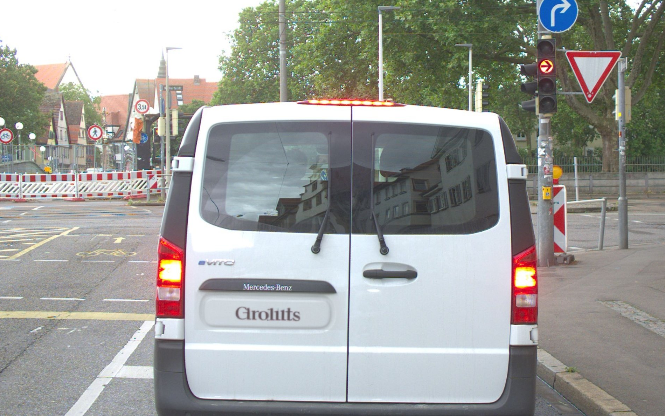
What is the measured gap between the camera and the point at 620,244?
75.2ft

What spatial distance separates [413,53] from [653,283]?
116 ft

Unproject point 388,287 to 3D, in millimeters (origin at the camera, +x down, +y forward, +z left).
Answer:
(354, 5406, -255)

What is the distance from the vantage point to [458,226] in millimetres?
5464

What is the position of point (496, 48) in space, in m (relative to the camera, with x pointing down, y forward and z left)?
(-6.45, 48.98, -6.70)

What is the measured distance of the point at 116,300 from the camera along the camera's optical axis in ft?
44.1

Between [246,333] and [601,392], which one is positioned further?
[601,392]

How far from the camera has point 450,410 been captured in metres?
5.50

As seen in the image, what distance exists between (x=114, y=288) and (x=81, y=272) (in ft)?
6.72

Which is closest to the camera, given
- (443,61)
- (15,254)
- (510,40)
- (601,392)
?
(601,392)

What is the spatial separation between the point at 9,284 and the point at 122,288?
1509 millimetres

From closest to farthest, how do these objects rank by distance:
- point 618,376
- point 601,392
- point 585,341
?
point 601,392 < point 618,376 < point 585,341

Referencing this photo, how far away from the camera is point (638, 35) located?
51458 mm

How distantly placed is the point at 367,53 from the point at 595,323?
3794 cm

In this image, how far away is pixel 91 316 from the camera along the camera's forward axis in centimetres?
1207

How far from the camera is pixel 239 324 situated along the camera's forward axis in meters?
5.42

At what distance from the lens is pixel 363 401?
5430mm

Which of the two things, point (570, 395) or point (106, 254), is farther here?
point (106, 254)

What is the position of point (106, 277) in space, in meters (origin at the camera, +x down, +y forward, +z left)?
(0.90, 15.83, 2.98)

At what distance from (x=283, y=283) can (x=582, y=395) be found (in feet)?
11.0

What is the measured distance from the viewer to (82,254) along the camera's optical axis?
19043mm

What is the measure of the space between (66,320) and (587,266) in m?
8.95

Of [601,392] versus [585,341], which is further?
[585,341]
